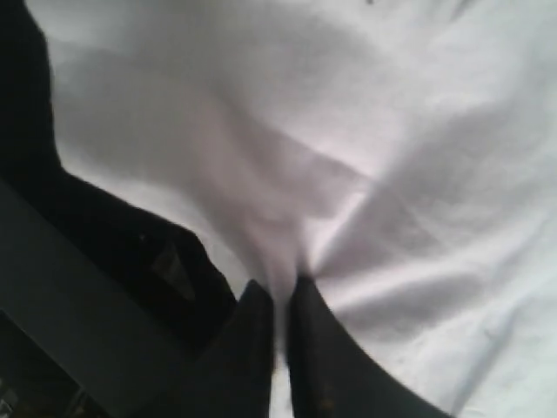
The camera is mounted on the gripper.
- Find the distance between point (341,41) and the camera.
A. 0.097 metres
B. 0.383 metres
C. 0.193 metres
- A.
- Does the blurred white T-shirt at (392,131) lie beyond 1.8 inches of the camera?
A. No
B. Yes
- B.
